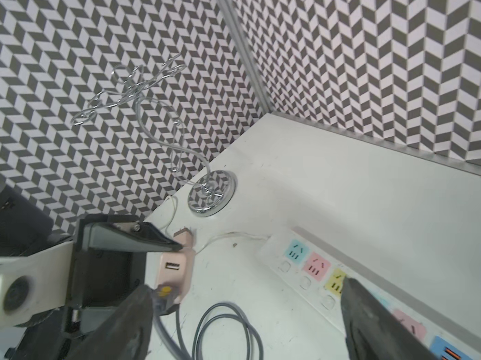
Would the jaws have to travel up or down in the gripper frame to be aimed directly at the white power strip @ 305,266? Down.
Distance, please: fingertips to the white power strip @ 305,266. 35.7 cm.
